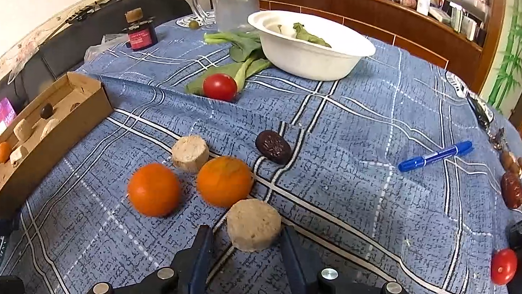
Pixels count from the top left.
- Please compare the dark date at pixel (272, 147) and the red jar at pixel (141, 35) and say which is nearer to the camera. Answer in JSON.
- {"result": "dark date"}
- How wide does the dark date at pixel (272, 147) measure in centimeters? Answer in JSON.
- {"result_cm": 1.9}
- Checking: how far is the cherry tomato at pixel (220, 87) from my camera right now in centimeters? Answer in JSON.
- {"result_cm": 19.1}
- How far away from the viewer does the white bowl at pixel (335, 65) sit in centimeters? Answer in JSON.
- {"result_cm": 19.3}
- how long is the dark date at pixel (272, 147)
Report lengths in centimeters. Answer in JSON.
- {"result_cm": 2.9}
